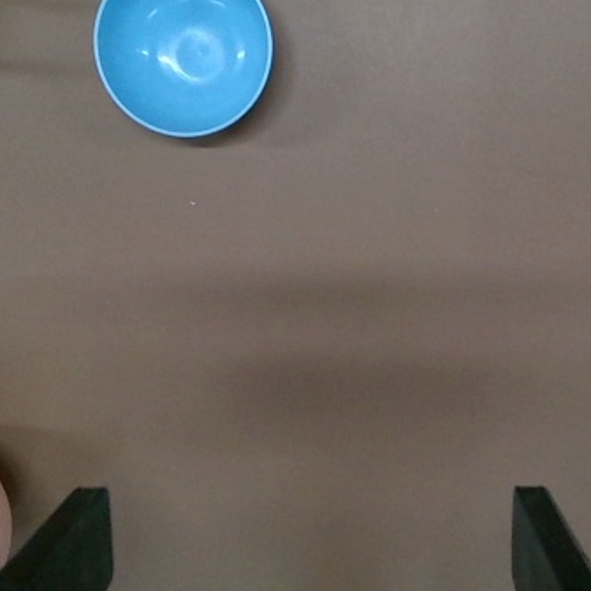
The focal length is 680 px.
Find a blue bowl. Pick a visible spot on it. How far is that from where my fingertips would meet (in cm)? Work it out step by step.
Where the fingertips would meet: at (314, 500), depth ≈ 16.4 cm
Blue bowl: at (182, 25), depth ≈ 54.2 cm
Forward = object depth - fingertip depth = 54.2 - 16.4 = 37.8 cm
Right of the fingertips ≈ -12.9 cm
Down from the fingertips ≈ -23.6 cm
Distance = √(forward² + right² + down²) = √(37.8² + (-12.9)² + (-23.6)²) = 46.4 cm
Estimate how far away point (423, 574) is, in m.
0.631
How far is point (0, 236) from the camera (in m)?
0.587
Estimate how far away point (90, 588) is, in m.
0.139
